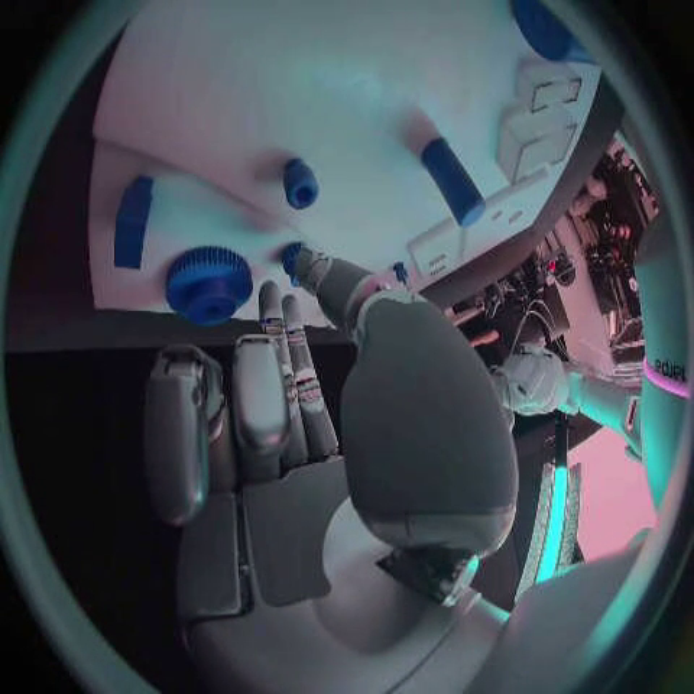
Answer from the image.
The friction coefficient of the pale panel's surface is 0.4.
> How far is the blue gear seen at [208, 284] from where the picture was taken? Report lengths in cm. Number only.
10.3
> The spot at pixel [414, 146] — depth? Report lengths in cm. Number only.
7.4
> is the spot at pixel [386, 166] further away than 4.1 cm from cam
Yes.
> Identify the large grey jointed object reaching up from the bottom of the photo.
A robotic hand.
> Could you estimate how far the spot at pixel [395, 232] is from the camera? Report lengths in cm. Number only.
14.9
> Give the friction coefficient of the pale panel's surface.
0.4
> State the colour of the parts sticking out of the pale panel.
They are blue.
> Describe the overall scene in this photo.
A grey robotic hand with jointed fingers reaches towards a pale panel fitted with several blue parts. The view is round with dark corners, and another robot arm and a cluttered background with pink and teal lighting appear on the right.
